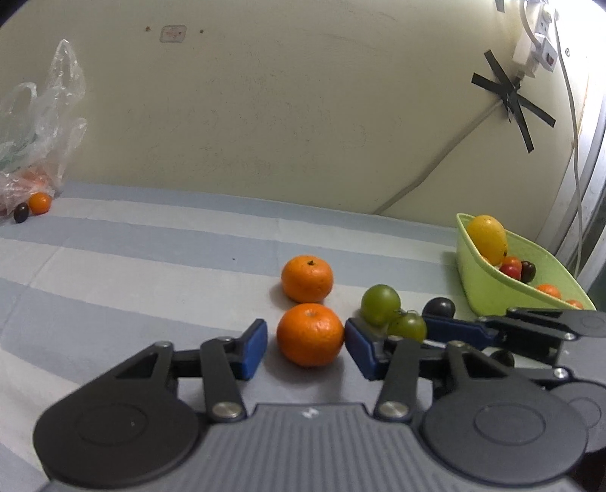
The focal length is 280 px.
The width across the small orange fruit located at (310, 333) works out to 36 millimetres.
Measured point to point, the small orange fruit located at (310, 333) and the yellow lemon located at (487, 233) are 247 millimetres apart.
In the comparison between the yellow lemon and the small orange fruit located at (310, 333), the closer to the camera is the small orange fruit.
